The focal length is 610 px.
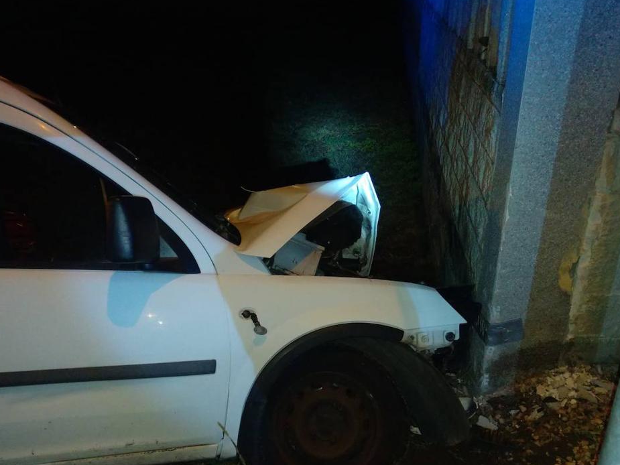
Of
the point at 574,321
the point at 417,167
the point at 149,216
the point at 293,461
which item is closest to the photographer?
the point at 149,216

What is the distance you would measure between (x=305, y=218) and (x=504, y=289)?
1295mm

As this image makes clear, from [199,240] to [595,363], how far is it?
2.61 meters

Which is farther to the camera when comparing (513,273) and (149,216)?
(513,273)

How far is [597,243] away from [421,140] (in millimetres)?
4022

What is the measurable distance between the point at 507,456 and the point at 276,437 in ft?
4.17

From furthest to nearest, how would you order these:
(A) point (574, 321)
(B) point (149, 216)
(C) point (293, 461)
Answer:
(A) point (574, 321) → (C) point (293, 461) → (B) point (149, 216)

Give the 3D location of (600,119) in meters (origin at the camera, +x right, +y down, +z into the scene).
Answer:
(1.44, -0.56, 3.09)

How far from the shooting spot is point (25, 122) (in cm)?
232

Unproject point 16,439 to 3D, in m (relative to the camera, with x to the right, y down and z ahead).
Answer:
(-1.23, 0.87, 2.49)

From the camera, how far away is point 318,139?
7.91 meters

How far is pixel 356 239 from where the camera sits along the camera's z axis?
354cm

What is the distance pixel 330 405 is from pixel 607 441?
1.27 meters

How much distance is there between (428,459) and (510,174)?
1548mm

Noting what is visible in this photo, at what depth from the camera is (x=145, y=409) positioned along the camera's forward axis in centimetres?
259

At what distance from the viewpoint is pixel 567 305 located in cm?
354

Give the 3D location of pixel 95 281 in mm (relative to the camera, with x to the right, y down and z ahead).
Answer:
(-863, 198, 2415)

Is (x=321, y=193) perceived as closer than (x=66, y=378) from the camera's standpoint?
No

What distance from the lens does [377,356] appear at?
297 centimetres

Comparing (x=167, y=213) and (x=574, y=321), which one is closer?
(x=167, y=213)

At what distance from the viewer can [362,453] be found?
2985mm

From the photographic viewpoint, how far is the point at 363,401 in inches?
115

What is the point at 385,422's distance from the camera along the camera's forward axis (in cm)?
297
